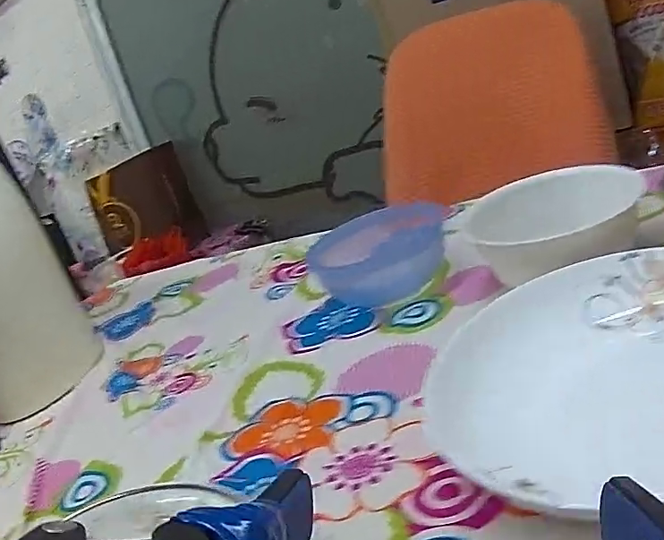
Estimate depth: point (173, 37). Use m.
1.72 metres
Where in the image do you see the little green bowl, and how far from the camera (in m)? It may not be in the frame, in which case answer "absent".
absent
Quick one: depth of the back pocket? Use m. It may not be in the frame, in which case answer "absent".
absent
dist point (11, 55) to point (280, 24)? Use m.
1.07 metres
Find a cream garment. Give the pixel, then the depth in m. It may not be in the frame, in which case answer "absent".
absent
